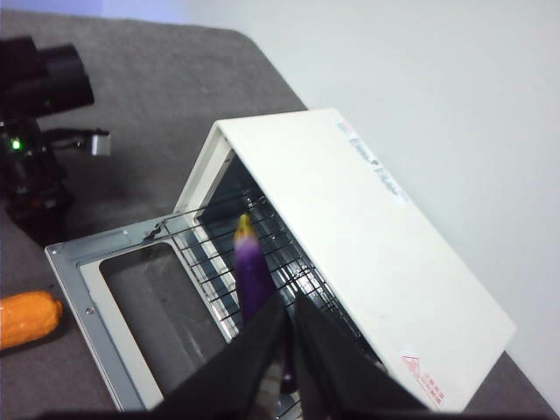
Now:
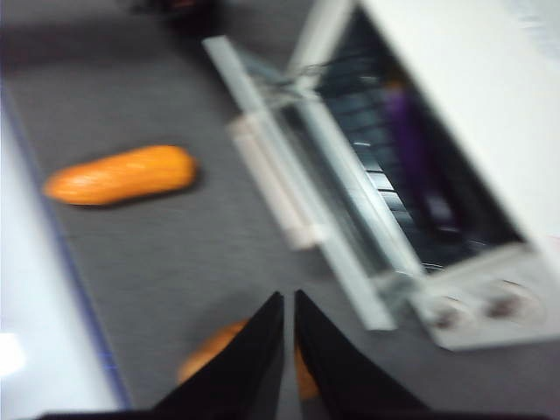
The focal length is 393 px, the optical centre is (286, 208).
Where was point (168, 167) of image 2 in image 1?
[36, 316]
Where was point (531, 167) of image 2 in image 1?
[381, 294]
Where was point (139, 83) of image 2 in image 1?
[4, 222]
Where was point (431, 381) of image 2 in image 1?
out of view
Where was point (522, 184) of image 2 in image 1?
[375, 311]
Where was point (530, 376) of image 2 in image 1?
out of view
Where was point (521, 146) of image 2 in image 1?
[371, 275]
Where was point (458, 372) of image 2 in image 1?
out of view
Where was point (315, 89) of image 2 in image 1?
[195, 221]
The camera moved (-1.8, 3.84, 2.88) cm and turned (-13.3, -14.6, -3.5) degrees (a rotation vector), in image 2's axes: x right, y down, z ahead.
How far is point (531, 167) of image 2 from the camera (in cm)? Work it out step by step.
Match in image 1: (381, 294)
Lens distortion: small
With the camera's turn undone = (381, 294) rotated by (13.3, 14.6, 3.5) degrees = (489, 214)
Shift in y = 214 - 167 = 47 px
Pixels from centre = 214 - 208 = 6 px
Depth = (focal length * move down - pixels from centre * move ahead) / shift = (393 * 3.84 - 6 * 2.88) / 47 = (1509.12 - 17.28) / 47 = 1491.84 / 47 = 31.7 cm
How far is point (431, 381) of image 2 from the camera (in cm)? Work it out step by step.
Match in image 1: out of view, so can't triangulate
Depth by eye: about 44.6 cm
